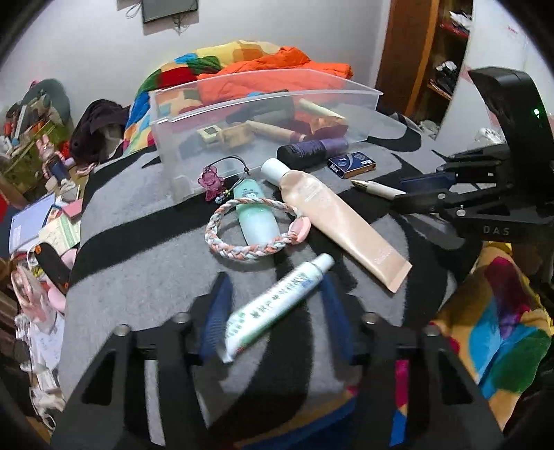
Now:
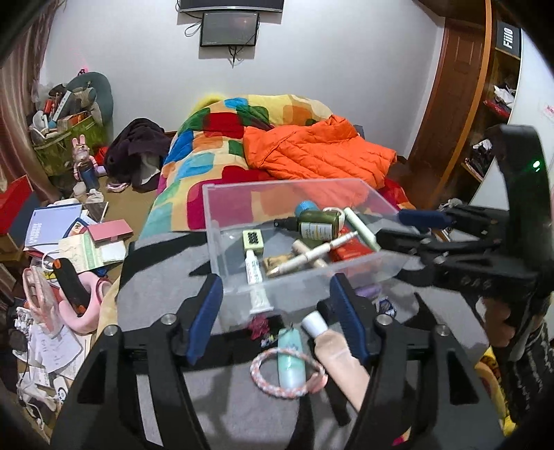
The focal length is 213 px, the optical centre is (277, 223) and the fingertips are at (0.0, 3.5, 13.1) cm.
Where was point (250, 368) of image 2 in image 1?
[205, 236]
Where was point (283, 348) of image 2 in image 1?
[240, 198]
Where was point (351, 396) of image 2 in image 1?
[346, 243]
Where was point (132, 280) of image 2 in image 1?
[92, 198]
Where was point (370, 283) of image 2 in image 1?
[334, 138]
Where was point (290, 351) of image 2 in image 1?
[248, 198]
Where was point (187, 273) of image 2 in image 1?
[141, 167]
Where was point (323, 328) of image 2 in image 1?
[285, 170]
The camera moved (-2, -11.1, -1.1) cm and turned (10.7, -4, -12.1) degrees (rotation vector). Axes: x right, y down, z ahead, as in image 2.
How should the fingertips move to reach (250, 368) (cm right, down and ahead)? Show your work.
Match in image 1: (205, 236)
Lens distortion: too large to triangulate
Estimated depth ≈ 16.4 cm
Right of the camera ≈ -2.6 cm
Down from the camera ≈ 13.5 cm
From the fingertips = (right, down, depth) - fingertips = (-2.6, 13.5, 16.4) - (0.0, 3.5, 13.1) = (-2.6, 10.0, 3.3) cm
Between the fingers? no
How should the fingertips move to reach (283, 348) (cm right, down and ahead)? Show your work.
Match in image 1: (240, 198)
Lens distortion: too large to triangulate
Estimated depth ≈ 17.3 cm
Right of the camera ≈ 0.6 cm
Down from the camera ≈ 11.6 cm
From the fingertips = (right, down, depth) - fingertips = (0.6, 11.6, 17.3) - (0.0, 3.5, 13.1) = (0.6, 8.1, 4.2) cm
Between the fingers? no
